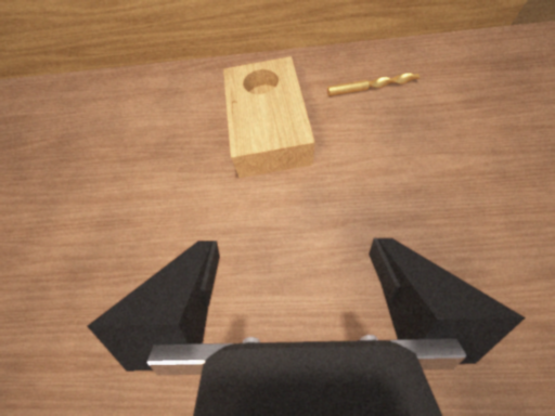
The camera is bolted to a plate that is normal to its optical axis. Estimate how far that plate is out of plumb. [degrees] 64
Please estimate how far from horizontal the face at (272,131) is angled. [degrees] 0
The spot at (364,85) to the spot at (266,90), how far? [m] 0.13
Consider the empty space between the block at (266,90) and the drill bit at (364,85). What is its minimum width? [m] 0.04
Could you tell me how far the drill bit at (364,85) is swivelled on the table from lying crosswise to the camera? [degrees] 7
